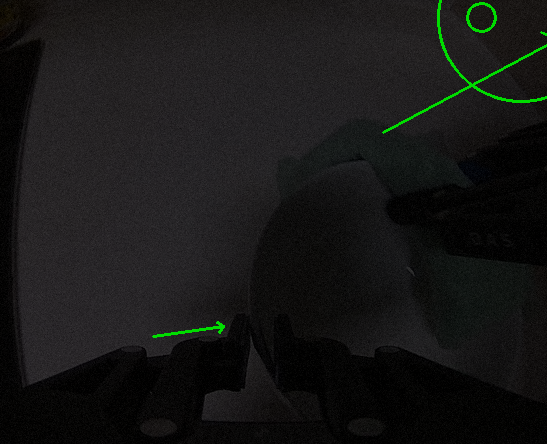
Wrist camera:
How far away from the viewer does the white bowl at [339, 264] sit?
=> That's 17.2 cm.
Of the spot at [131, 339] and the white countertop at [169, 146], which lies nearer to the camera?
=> The closer one is the spot at [131, 339].
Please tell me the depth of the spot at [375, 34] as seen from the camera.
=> Roughly 40.1 cm from the viewpoint.
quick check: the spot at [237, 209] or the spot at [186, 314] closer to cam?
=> The closer one is the spot at [186, 314].
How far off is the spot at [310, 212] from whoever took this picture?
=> Around 16.0 cm.
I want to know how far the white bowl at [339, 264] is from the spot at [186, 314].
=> My estimate is 10.2 cm.
